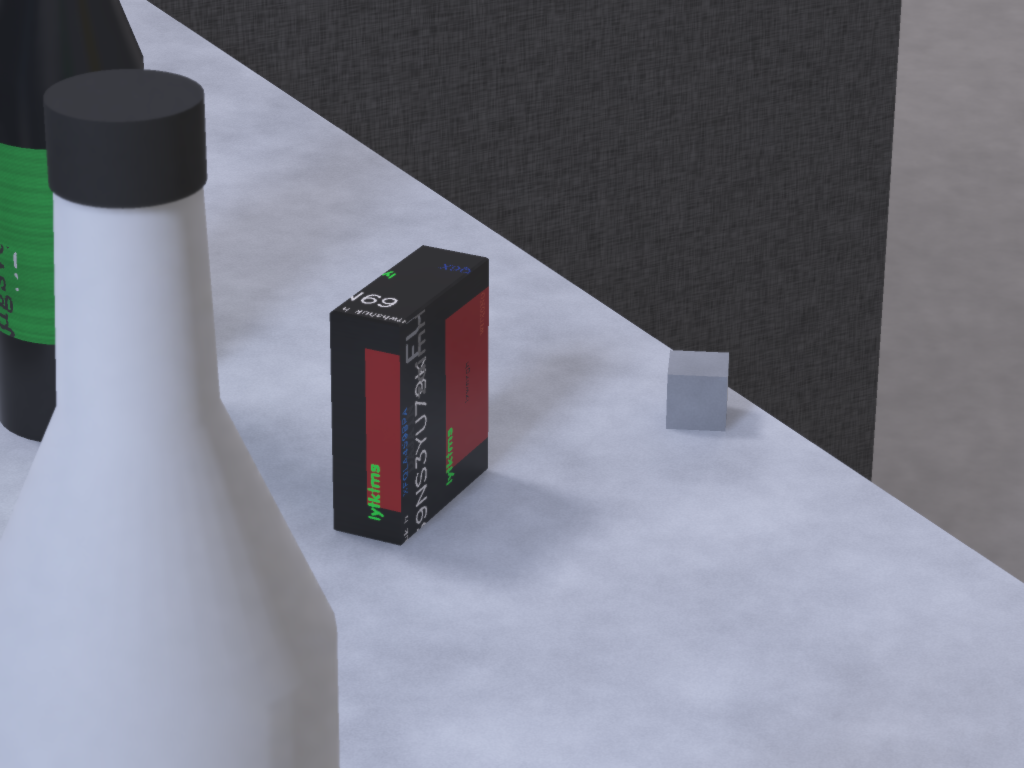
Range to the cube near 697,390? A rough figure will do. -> That's 4 feet.
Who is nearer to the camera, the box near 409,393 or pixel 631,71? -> The box near 409,393 sits closer.
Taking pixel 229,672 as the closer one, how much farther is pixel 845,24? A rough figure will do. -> Roughly 5 feet.
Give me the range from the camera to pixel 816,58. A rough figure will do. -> Roughly 7 feet.
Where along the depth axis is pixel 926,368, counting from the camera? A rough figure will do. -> 11 feet.
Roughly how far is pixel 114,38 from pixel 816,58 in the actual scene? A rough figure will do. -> Looks like 4 feet.
